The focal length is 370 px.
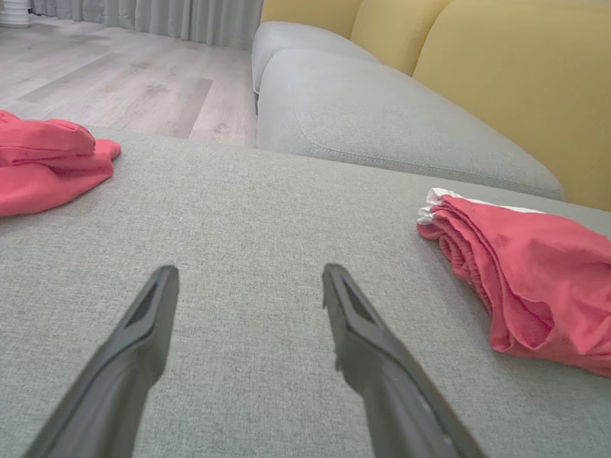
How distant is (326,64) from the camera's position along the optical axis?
3.975 ft

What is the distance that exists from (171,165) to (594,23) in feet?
3.215

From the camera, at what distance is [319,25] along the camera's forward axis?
8.597 feet

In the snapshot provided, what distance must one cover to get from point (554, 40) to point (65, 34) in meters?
3.026

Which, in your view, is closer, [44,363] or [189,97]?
[44,363]

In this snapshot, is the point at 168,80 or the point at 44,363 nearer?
the point at 44,363

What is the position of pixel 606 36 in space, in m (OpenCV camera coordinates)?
(0.609, -0.392, 0.827)

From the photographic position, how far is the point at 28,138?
0.240m

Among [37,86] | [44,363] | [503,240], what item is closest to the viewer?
[44,363]

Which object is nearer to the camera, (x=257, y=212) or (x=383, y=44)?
(x=257, y=212)

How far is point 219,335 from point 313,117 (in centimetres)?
61.8

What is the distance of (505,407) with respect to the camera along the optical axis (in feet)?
0.721

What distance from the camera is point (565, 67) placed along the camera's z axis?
35.53 inches

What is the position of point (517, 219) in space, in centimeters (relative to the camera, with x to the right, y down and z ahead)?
(16.1, -0.6, 30.8)

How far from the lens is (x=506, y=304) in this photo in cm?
24.5

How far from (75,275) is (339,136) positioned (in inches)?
21.72

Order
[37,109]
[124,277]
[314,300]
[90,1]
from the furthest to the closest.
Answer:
[90,1] → [37,109] → [314,300] → [124,277]

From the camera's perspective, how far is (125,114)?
4.804 ft

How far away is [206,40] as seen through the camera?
3378mm

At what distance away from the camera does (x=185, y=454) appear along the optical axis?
0.507ft

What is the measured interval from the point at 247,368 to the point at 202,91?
205.2 cm

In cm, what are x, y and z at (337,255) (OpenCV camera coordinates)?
(2.4, 2.1, 29.0)

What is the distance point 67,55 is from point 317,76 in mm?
1909
